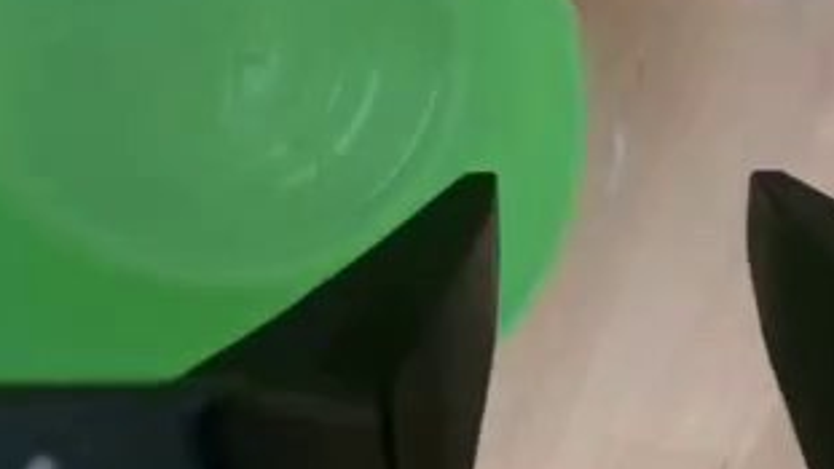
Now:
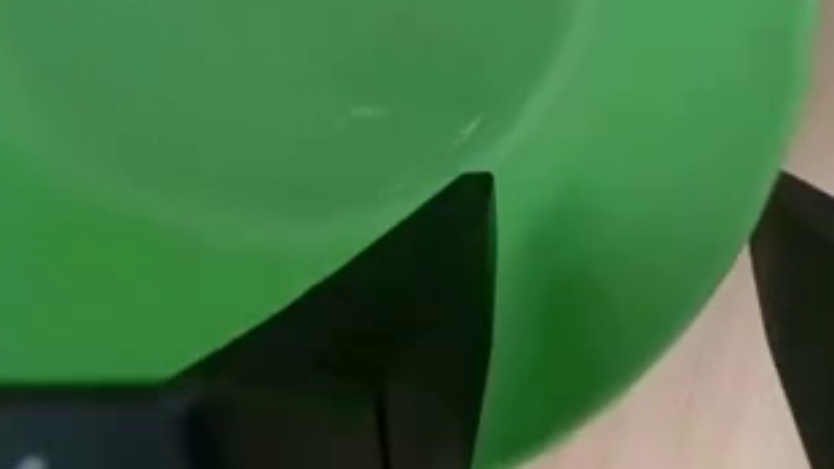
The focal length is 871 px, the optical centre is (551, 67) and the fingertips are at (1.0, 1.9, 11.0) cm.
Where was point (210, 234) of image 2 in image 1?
[151, 277]
